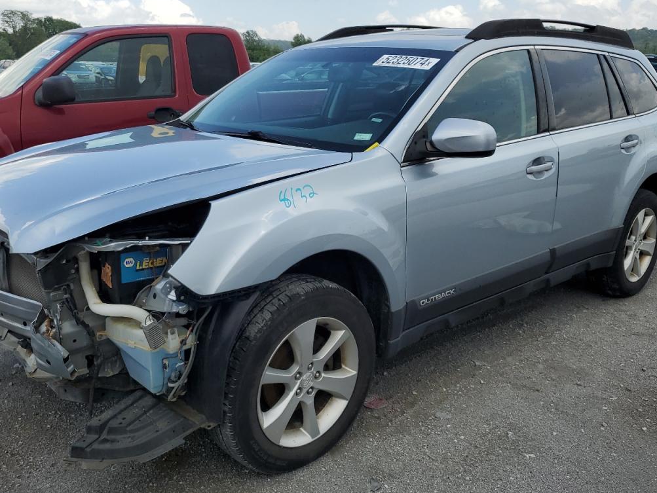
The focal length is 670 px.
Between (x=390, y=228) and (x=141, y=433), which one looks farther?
(x=390, y=228)

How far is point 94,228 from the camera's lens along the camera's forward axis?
2.22 metres

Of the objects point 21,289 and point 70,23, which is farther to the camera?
point 70,23

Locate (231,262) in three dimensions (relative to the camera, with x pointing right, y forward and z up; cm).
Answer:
(-34, 235, -6)

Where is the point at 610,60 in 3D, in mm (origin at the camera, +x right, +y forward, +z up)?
(1843, 4457, 1220)

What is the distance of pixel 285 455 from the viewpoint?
2698 mm

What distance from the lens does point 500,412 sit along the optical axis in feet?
10.9

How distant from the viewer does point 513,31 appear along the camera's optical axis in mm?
3661

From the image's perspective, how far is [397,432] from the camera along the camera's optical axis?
3.11 metres

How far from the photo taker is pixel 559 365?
384 centimetres

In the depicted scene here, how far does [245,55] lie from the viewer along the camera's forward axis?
6.55m

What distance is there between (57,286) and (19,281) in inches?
15.9

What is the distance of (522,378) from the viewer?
3684 mm

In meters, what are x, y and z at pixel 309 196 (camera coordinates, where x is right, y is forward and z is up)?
(-0.07, 2.63, 0.20)

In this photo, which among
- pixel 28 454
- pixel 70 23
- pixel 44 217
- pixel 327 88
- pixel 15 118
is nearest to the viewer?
pixel 44 217

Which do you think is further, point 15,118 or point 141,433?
point 15,118

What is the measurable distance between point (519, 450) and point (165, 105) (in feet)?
13.8

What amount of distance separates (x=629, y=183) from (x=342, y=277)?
2349 millimetres

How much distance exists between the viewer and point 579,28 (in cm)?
435

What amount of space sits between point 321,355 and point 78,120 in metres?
3.63

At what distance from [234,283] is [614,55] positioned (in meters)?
3.40

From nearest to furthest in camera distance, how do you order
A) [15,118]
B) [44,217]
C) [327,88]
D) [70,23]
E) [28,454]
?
[44,217] → [28,454] → [327,88] → [15,118] → [70,23]

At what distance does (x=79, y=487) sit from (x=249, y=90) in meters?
2.29
